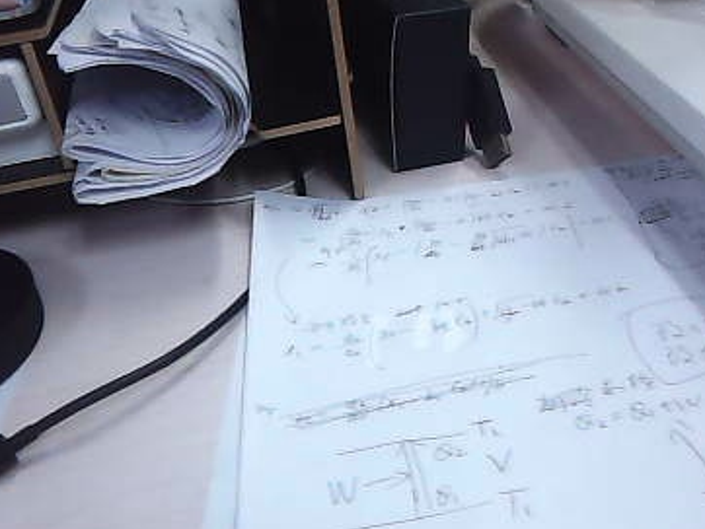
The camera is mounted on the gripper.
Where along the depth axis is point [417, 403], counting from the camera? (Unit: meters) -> 0.306 m
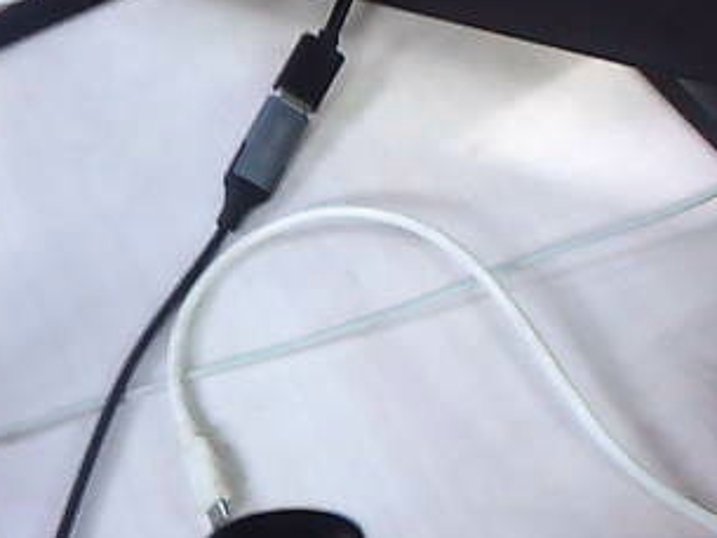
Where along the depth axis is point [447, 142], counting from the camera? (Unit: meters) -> 0.426 m
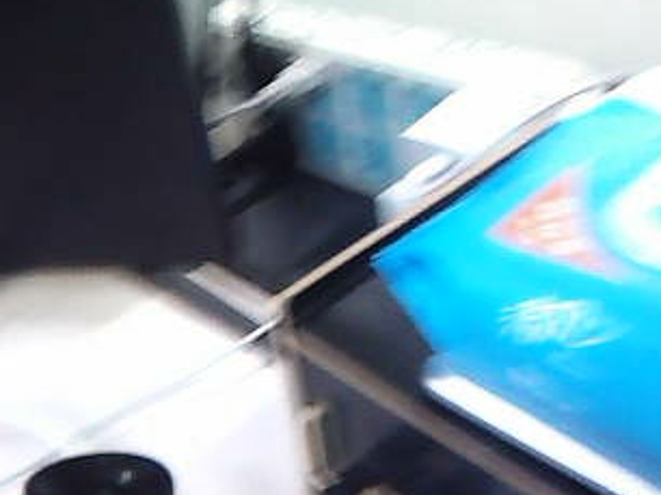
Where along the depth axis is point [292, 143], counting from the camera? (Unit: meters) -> 0.629 m
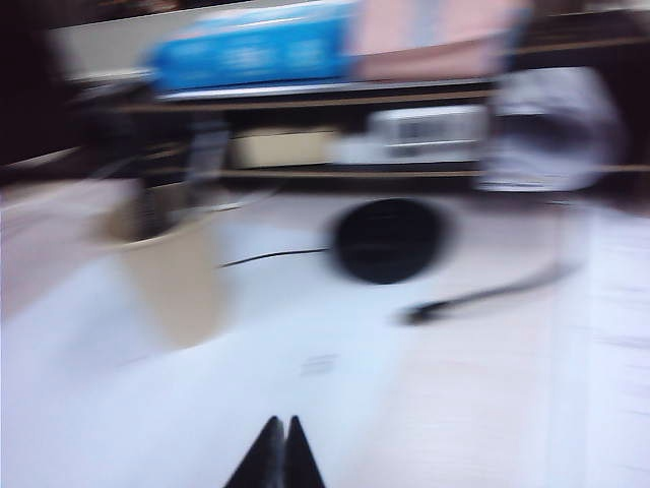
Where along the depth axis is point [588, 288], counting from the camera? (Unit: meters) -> 0.307 m
